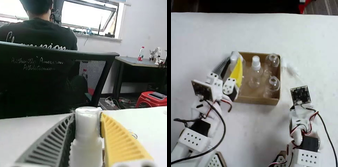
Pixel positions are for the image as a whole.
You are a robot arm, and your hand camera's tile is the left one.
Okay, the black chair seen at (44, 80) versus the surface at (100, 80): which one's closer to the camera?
The black chair seen at (44, 80)
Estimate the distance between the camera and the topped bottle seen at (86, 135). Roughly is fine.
12 cm
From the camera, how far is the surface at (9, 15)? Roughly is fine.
181 cm
